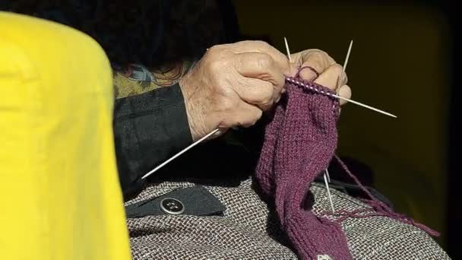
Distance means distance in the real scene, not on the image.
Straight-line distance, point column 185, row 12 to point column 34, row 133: 2 ft.
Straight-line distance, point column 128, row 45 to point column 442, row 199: 2 ft.
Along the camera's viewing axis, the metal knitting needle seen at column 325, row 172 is 4 ft out.
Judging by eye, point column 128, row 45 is 4 ft from the camera.
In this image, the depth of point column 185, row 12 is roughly 4 ft.
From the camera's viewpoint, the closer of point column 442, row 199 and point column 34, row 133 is point column 34, row 133.
